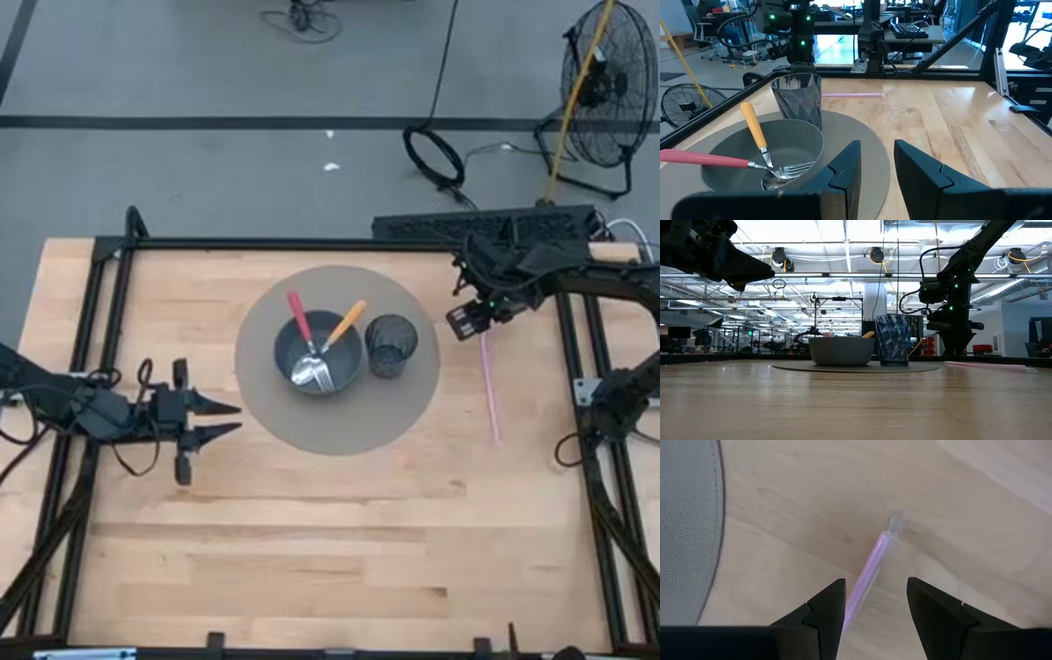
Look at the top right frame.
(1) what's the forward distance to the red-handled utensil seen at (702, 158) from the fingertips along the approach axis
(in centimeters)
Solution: 12.2
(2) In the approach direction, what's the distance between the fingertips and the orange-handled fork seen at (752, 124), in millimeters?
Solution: 209
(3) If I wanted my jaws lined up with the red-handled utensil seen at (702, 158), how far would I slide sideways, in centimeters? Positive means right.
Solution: -21.1
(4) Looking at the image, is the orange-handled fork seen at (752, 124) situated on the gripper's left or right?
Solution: left
